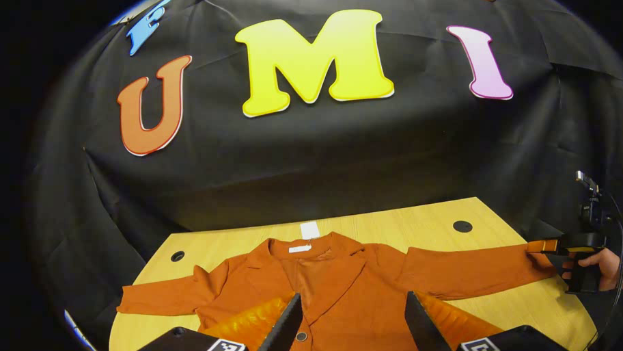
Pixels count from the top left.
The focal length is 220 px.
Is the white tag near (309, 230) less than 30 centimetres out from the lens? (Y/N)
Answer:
N
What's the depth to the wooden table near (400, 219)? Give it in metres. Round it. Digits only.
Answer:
0.54
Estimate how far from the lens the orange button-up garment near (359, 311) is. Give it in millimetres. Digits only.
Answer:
287
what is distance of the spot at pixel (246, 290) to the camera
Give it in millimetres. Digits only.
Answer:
389
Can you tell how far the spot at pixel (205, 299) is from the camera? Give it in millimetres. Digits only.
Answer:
376
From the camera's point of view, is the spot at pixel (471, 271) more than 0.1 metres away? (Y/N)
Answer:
Y
